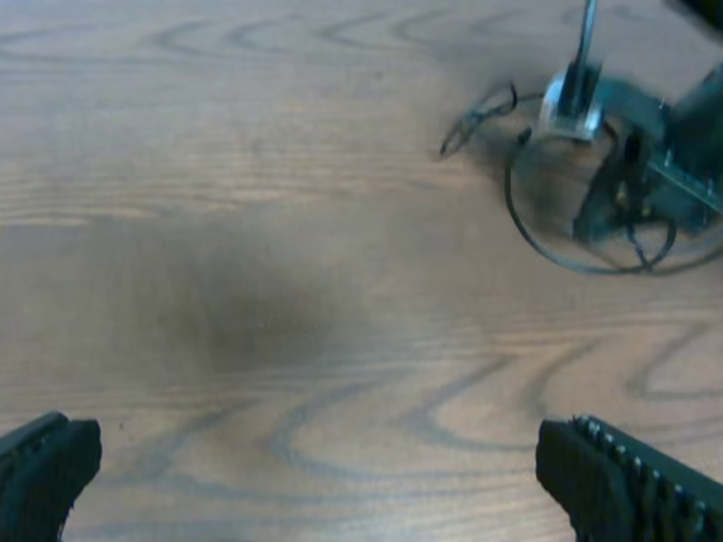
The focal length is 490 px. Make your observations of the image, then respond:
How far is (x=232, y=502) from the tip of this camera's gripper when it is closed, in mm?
284

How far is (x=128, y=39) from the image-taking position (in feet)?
1.785

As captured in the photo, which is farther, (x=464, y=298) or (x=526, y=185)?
(x=526, y=185)

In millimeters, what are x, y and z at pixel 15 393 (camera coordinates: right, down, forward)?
(-259, 92, 344)

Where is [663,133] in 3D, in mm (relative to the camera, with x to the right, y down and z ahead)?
(199, -91, 339)

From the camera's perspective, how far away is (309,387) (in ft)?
1.251

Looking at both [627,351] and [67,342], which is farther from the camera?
[627,351]

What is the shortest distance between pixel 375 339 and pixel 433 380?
56 millimetres

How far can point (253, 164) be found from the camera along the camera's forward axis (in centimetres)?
48.0

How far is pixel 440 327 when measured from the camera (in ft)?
1.391

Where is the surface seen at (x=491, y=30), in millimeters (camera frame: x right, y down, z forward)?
(165, -308, 639)

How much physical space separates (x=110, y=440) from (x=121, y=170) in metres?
0.253

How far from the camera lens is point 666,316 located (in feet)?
1.515

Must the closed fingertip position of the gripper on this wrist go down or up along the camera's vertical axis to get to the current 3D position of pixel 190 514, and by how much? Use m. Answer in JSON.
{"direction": "down", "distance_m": 0.134}

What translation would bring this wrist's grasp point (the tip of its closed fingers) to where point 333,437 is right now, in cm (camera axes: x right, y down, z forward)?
(-1.3, 9.1, 27.2)

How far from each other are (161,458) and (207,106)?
0.355 meters

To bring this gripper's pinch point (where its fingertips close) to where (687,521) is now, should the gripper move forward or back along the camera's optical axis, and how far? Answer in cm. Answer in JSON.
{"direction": "back", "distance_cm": 3.0}

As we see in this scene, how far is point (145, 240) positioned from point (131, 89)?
0.644 ft

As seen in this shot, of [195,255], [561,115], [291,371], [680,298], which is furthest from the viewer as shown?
[680,298]

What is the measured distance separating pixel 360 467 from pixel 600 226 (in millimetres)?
269

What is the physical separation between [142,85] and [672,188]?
498 millimetres

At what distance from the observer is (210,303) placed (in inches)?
15.82

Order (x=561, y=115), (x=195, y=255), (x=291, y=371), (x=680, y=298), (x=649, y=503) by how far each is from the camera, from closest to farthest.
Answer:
(x=649, y=503) < (x=561, y=115) < (x=291, y=371) < (x=195, y=255) < (x=680, y=298)

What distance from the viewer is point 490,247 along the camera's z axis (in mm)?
472

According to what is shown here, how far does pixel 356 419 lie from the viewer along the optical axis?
1.232 ft

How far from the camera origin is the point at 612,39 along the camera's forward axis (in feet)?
2.182

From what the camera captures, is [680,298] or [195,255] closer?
[195,255]
